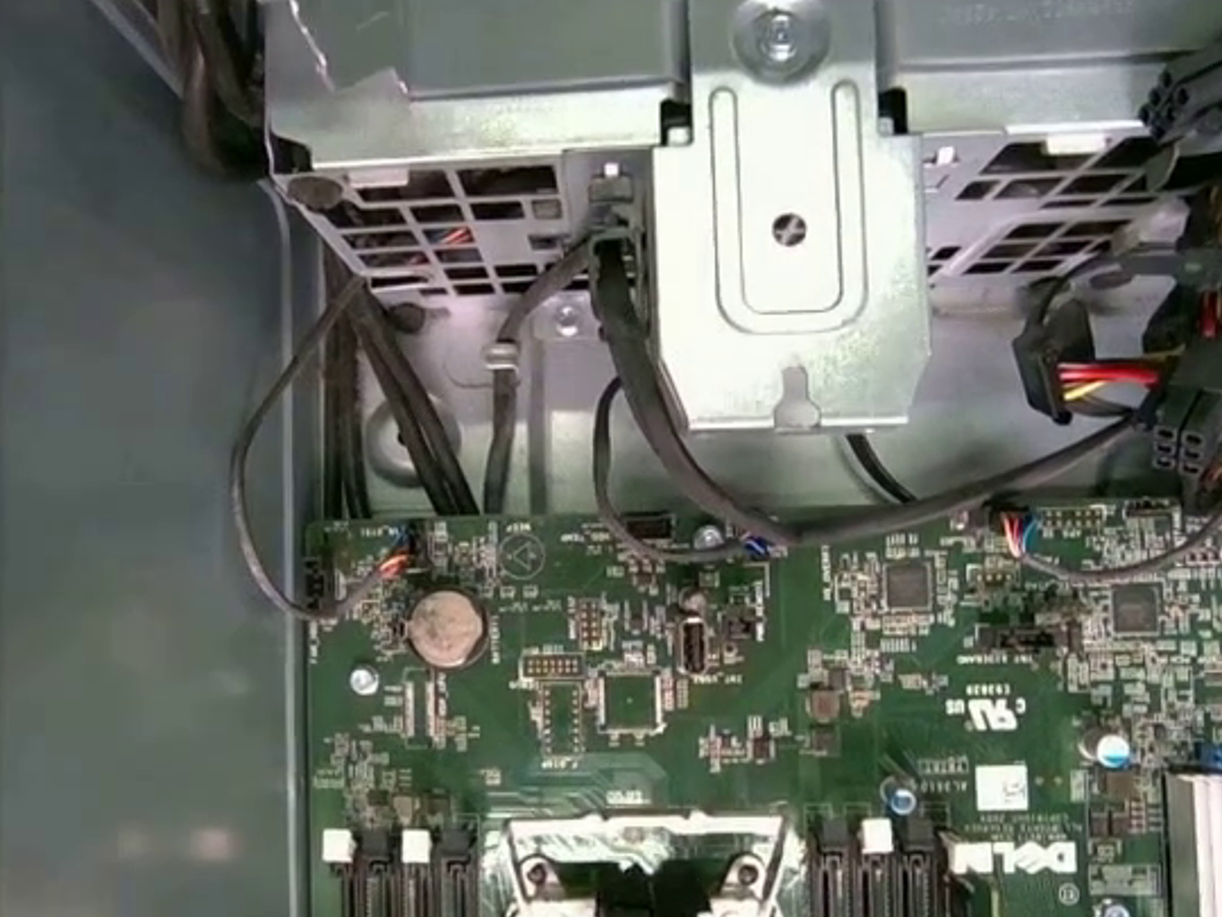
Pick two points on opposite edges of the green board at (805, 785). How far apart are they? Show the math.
Physical size ~ 22.4 cm
Opposite edges: (314, 783), (1162, 788)
Apparent size = sqrt((1162 - 314)**2 + (788 - 783)**2) = 848 px
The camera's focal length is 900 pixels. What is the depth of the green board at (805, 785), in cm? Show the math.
Depth = focal length * physical size / apparent size = 900 * 22.4 / 848 = 23.8 cm
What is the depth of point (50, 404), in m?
0.138
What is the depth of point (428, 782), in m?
0.243
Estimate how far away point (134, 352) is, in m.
0.165
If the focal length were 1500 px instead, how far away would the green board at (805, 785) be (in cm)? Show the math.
Depth = focal length * physical size / apparent size = 1500 * 22.4 / 848 = 39.6 cm
